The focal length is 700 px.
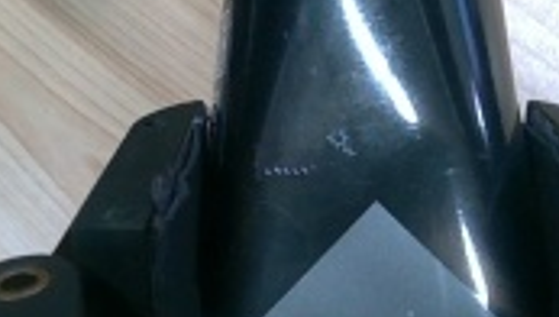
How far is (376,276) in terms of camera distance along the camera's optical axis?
3.20 inches

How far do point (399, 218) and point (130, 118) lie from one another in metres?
0.144

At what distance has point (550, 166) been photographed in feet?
0.282

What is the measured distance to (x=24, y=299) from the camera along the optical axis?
0.066 metres

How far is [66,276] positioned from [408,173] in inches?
1.58

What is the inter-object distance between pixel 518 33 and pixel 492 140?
108 mm

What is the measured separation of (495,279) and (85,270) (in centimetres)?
4.5

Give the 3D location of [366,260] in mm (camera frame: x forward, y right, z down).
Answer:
(82, 10, 12)

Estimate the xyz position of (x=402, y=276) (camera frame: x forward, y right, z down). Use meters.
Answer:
(0.081, 0.014, 0.013)

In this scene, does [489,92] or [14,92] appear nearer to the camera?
[489,92]

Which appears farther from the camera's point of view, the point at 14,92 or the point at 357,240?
the point at 14,92

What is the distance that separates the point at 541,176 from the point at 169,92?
0.139m

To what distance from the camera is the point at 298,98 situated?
88mm

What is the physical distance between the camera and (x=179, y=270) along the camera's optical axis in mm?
79

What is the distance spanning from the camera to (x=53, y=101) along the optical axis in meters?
0.220

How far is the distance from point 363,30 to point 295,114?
1.4cm

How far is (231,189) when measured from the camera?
89mm

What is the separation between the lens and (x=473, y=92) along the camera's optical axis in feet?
0.287

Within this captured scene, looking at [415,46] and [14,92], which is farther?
[14,92]

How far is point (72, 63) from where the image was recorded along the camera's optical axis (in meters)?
0.218

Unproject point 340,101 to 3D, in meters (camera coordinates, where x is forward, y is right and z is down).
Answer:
(0.087, 0.008, -0.007)
